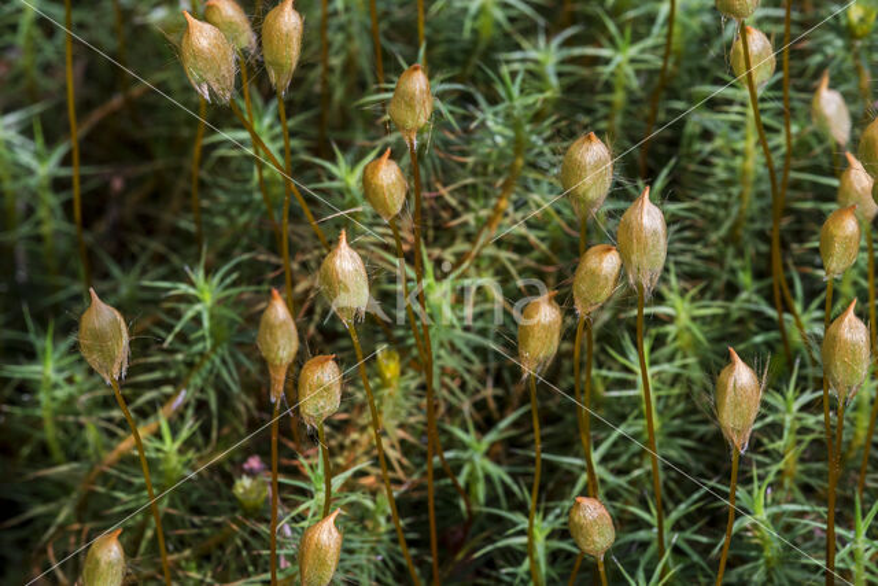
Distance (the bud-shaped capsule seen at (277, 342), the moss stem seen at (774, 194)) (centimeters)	4.5
